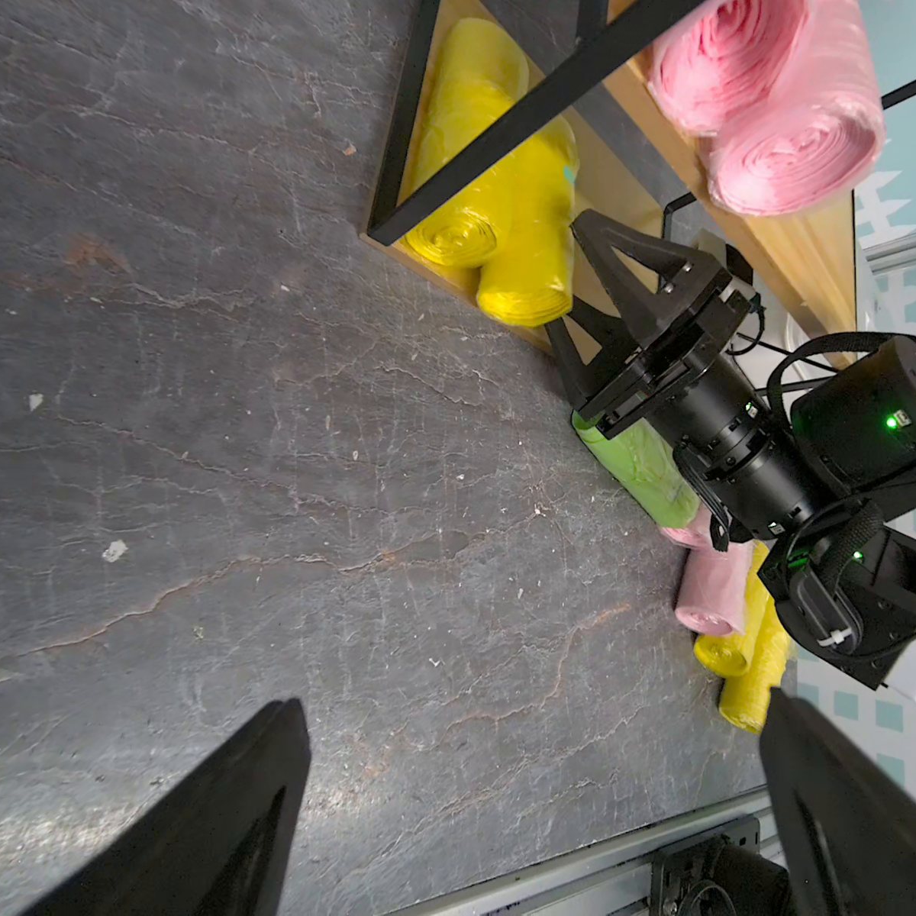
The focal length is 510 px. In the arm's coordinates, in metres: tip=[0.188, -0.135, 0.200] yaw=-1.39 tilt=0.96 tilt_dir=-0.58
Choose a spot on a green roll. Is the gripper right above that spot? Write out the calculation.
Green roll: pixel (643, 468)
Spot straight below the gripper: (230, 621)
Gap right in the image: about 0.265 m
Gap up in the image: about 0.083 m
Image right, in the arm's axes = (cos(yaw), sin(yaw)) = (cos(-1.39), sin(-1.39)) = (0.180, -0.984)
Image up, in the arm's axes = (-sin(yaw), cos(yaw)) = (0.984, 0.180)
Move = gap right * image right + gap up * image up = 0.265 * (0.180, -0.984) + 0.083 * (0.984, 0.180) = (0.129, -0.246) m
Target = tip + move = (0.188, -0.135) + (0.129, -0.246) = (0.317, -0.381) m
Distance to move = sqrt(0.129^2 + (-0.246)^2) = 0.278 m
Lined up (within 0.02 m)? 0.278 >= 0.02, so no
